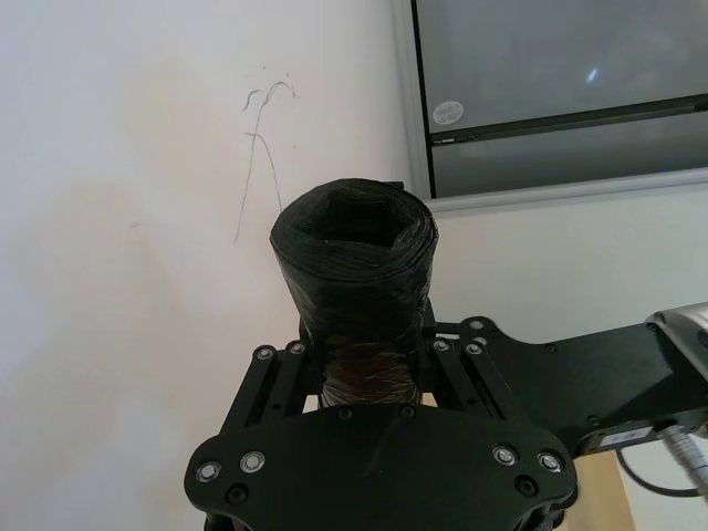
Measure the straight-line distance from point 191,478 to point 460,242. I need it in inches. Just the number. 31.1
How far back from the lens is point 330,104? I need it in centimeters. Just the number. 48.2
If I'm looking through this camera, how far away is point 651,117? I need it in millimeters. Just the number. 1156
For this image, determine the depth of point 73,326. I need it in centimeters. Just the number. 17.1
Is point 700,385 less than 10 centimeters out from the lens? no
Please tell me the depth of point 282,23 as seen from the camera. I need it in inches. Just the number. 13.8
